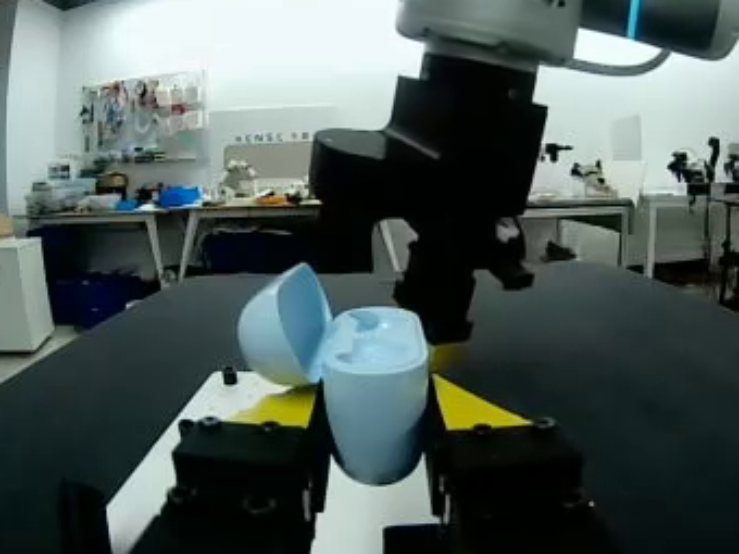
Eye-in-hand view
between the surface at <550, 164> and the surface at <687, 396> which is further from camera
surface at <550, 164>
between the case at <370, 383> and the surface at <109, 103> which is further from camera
surface at <109, 103>
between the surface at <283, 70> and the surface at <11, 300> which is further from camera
surface at <283, 70>
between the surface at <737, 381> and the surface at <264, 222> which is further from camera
surface at <264, 222>
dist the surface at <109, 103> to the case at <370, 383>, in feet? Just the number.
12.4
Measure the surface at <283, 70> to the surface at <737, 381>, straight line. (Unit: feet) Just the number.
10.5
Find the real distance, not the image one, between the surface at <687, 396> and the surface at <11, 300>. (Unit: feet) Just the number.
9.1
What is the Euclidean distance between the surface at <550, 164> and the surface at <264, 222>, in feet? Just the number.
6.0
